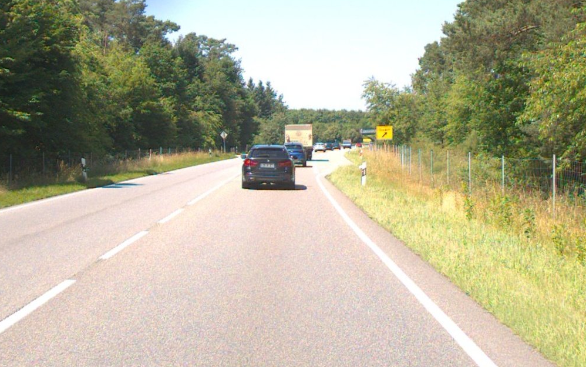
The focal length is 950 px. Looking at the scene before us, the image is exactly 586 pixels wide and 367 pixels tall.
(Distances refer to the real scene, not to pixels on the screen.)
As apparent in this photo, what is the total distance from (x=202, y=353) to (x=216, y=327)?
91cm

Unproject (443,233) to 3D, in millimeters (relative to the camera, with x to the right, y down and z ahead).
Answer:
(2434, 773, 15339)

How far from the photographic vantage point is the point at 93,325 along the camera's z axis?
26.7 feet

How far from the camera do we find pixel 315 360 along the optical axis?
6.99m

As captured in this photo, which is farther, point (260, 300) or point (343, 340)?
point (260, 300)

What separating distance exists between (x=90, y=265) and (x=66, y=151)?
4042cm

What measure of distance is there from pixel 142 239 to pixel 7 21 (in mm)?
20975

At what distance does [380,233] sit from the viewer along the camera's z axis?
16.8 metres

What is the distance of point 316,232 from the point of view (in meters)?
16.9

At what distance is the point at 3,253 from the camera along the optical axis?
13.3 m

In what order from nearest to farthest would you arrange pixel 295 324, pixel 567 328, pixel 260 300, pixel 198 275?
pixel 567 328, pixel 295 324, pixel 260 300, pixel 198 275

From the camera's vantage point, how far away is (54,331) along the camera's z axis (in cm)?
777

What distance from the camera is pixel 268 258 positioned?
43.2 ft

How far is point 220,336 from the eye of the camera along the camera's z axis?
7.70 meters

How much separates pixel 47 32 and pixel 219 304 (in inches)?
1463

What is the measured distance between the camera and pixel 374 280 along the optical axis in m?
10.9

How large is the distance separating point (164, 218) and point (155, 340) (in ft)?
39.4

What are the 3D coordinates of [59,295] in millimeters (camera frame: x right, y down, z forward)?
(-2365, 1077, 9692)

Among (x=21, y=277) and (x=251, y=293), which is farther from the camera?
(x=21, y=277)

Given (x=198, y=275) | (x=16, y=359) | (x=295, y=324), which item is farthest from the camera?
(x=198, y=275)

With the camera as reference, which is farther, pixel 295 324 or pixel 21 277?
pixel 21 277

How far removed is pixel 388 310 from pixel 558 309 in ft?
5.17

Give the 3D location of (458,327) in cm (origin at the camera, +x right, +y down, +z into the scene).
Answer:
(142, 117, 814)
